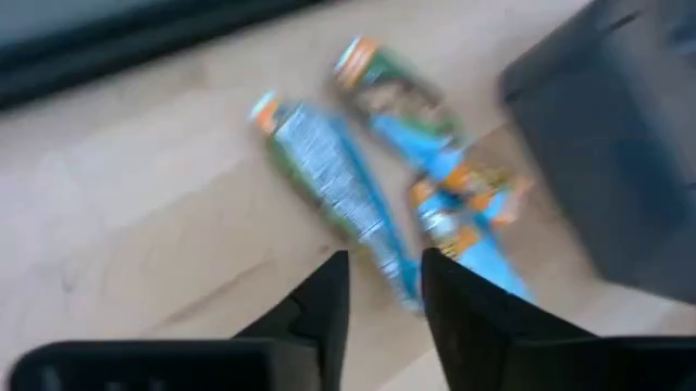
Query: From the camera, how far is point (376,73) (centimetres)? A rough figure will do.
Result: 19 centimetres
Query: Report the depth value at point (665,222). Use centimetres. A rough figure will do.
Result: 19 centimetres
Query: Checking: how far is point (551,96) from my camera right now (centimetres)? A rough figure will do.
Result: 20 centimetres
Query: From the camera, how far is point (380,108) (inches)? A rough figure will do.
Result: 7 inches
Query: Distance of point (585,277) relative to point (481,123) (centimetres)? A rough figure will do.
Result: 13 centimetres
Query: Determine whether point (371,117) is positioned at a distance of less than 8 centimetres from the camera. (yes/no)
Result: no
